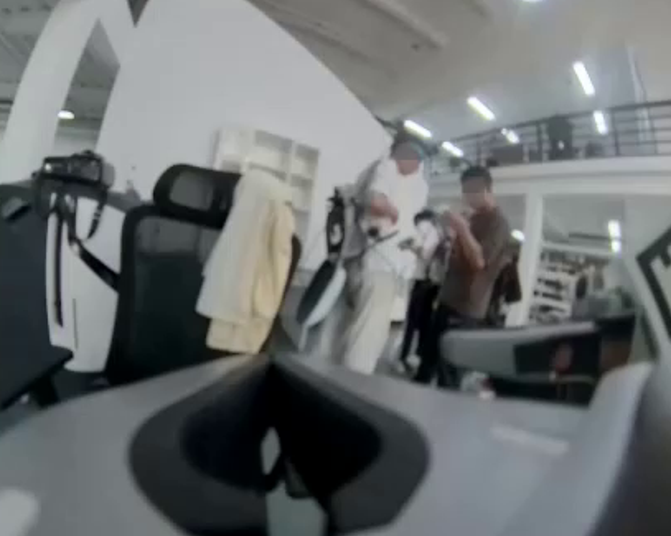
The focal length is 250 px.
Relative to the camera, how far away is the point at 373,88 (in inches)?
193.85

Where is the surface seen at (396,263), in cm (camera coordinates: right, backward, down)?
(34.3, -144.0, -2.5)

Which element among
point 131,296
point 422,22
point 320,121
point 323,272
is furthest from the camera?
point 422,22

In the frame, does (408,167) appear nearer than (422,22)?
Yes

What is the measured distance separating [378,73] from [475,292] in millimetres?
5784

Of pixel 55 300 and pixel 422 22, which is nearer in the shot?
pixel 55 300

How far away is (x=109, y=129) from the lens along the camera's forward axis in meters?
1.327

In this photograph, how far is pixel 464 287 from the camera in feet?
4.305

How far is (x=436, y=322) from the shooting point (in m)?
1.485

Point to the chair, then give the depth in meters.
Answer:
(157, 279), 0.569 meters

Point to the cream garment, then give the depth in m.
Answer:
(253, 259), 0.577 m

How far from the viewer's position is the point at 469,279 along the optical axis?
1292 mm

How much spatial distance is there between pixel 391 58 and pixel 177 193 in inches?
252.16

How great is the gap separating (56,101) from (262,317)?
177.7 centimetres

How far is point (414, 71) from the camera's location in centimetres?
469.2

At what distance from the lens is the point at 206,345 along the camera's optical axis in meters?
0.627

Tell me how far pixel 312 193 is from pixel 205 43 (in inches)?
73.49

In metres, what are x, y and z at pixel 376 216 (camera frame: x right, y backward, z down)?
(0.219, -1.302, -0.261)

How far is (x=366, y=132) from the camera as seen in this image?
8.730 feet
